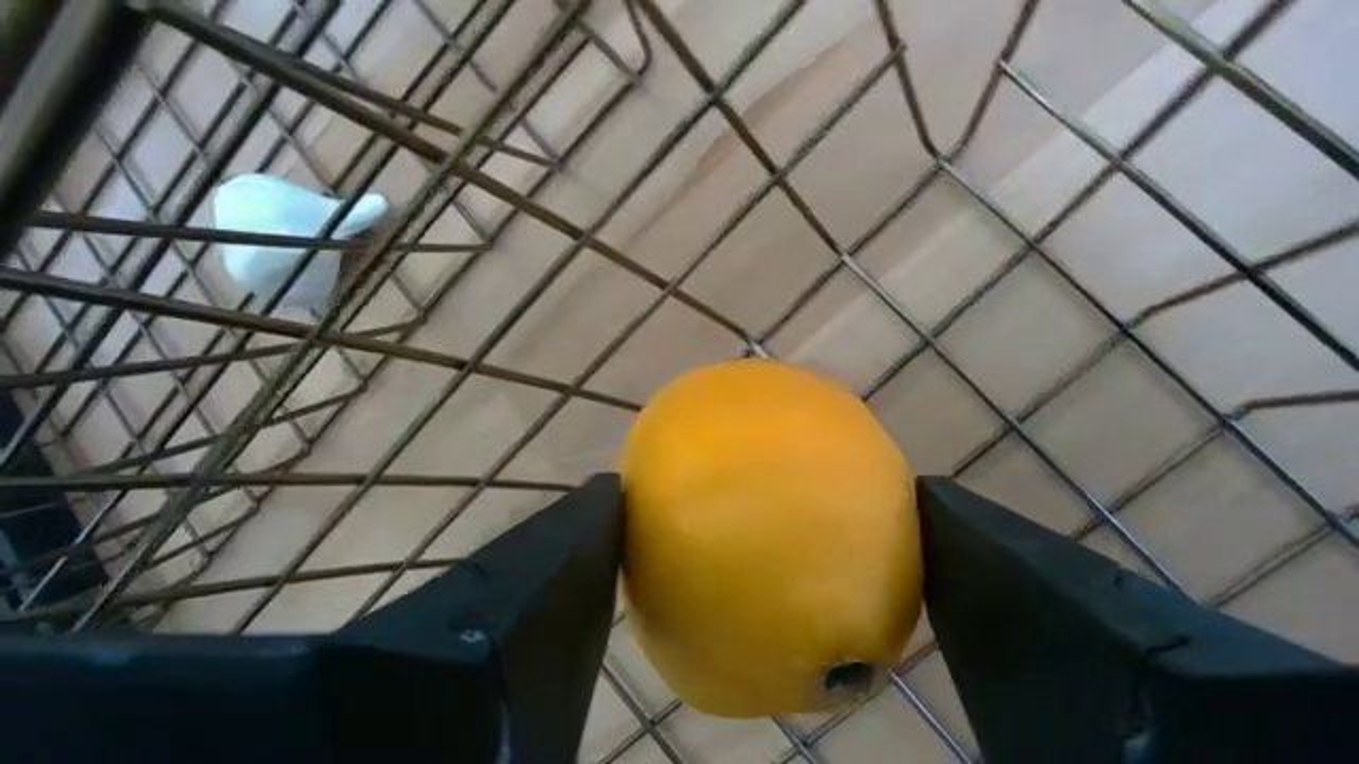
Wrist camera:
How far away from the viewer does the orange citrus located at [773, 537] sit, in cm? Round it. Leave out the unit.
9

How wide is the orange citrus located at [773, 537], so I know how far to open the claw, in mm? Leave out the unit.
41

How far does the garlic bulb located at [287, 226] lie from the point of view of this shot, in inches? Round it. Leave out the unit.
7

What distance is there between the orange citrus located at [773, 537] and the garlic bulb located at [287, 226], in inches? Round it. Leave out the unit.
7

